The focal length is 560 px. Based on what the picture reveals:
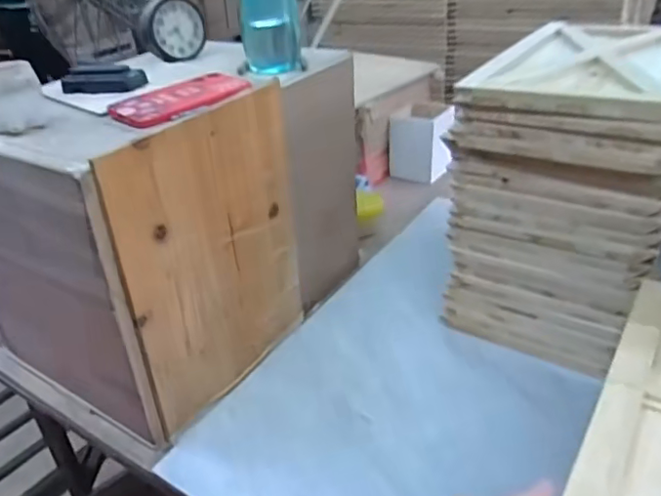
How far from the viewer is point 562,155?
0.64 meters

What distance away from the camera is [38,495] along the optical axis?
128.8 cm

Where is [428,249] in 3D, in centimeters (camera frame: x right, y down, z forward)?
(16.9, 0.3, 99.2)

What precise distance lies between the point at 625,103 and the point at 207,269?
478 mm

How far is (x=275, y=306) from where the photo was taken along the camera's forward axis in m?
0.80

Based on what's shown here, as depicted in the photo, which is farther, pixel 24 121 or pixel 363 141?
pixel 363 141

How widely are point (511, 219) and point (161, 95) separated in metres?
0.45

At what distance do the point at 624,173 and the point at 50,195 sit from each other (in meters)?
0.59

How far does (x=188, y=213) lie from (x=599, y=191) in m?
0.45

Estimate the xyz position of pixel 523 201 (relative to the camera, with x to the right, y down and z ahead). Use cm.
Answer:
(23.0, -5.5, 68.9)

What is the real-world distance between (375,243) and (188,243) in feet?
1.80

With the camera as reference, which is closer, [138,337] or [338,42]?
[138,337]

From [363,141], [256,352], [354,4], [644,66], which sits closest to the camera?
[644,66]

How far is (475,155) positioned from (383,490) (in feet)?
1.31

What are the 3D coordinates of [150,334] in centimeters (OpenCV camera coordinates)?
(-19.8, 9.5, 60.8)

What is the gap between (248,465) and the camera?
0.64 m

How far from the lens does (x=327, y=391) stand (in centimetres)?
73.9

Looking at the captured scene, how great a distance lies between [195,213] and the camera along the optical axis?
24.51 inches

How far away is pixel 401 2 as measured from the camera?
67.25 inches

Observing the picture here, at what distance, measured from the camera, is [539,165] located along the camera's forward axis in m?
0.66

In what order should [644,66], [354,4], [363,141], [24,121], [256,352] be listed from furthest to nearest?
[354,4], [363,141], [256,352], [644,66], [24,121]

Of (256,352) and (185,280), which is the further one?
(256,352)

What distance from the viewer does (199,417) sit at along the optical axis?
2.329 ft
